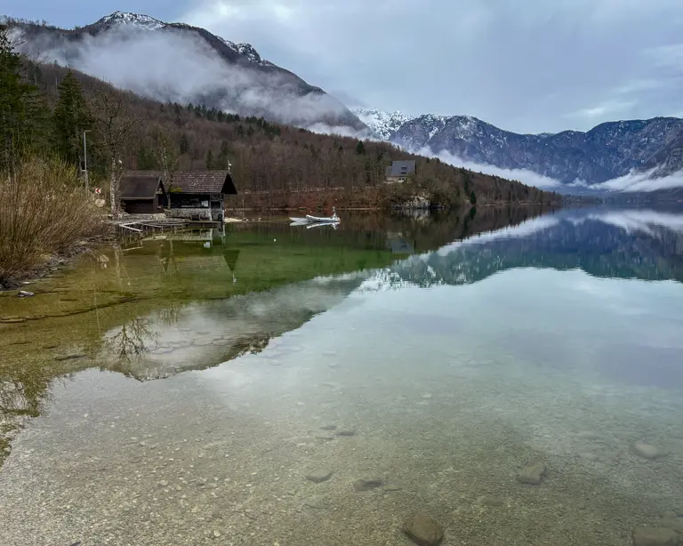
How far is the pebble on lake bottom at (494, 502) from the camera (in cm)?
523.0
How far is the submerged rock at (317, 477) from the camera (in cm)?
568.0
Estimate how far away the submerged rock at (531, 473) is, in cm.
582.4
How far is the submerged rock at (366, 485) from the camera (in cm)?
552.9
